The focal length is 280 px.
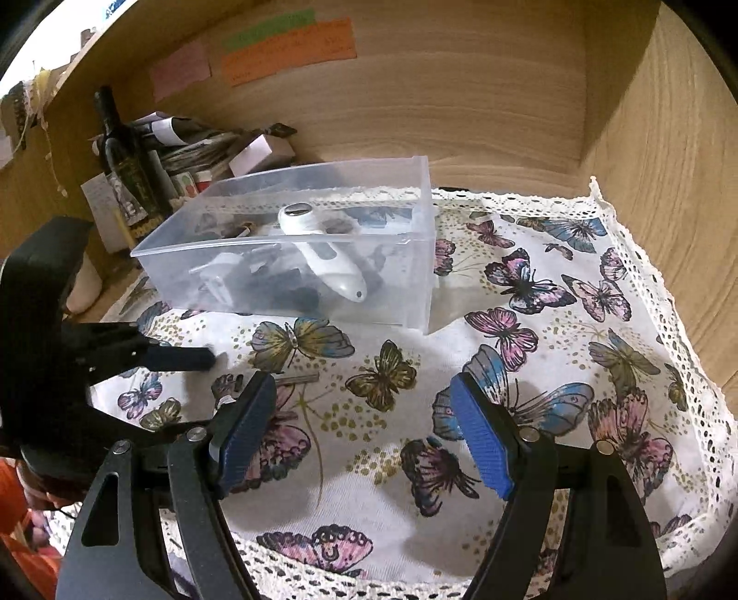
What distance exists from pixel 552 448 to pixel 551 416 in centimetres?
8.1

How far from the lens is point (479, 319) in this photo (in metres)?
0.19

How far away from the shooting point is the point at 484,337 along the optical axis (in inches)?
7.07

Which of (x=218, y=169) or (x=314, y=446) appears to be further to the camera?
(x=218, y=169)

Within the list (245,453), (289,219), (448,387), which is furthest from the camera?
(289,219)

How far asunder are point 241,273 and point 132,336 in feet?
0.31

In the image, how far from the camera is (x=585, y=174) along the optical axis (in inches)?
10.66

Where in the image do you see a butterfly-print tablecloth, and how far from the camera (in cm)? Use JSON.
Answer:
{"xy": [577, 323], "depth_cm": 17.0}

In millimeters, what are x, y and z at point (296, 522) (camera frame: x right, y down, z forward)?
(-33, 108, 109)

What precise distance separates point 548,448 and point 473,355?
0.11 m

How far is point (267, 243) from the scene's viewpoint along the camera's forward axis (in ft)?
0.54

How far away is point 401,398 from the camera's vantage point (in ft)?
0.52

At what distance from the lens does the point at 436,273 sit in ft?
0.76

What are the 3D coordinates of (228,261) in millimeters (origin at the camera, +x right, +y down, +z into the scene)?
(-92, -31, 179)

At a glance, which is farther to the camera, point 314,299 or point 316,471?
point 314,299

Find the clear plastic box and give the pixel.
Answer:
(294,258)

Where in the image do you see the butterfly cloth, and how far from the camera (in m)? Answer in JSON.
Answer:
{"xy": [530, 287], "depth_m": 0.206}

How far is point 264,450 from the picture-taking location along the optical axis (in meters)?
0.14

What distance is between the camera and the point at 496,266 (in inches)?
8.97

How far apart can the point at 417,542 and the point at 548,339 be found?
0.15 meters
